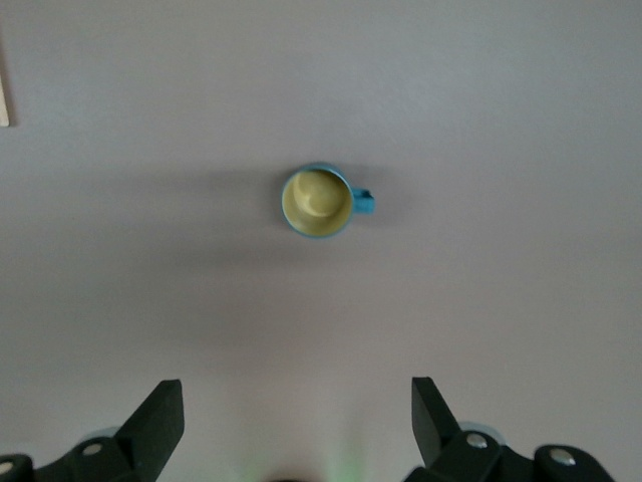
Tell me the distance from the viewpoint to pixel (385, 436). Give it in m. 0.637
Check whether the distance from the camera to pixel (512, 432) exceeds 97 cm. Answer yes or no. no
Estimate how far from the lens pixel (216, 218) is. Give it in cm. 54.0
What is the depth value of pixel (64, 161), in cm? 52.4
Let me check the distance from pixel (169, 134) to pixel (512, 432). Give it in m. 0.692
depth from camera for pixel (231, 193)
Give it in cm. 53.0
